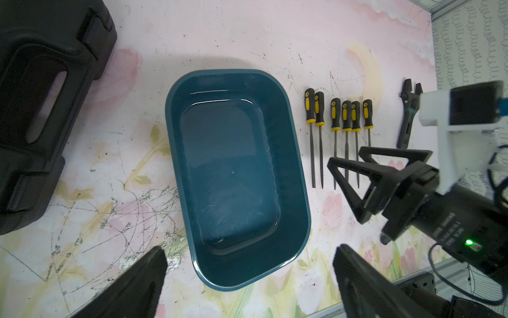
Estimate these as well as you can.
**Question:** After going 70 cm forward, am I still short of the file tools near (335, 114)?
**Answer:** no

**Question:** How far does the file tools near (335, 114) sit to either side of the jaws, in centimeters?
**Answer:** About 17.3 cm to the right.

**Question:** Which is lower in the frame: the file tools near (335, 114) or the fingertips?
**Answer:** The fingertips are lower in the frame.

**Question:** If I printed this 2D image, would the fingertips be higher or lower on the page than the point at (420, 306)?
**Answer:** In the 2D image, the fingertips appear higher than the point at (420, 306).

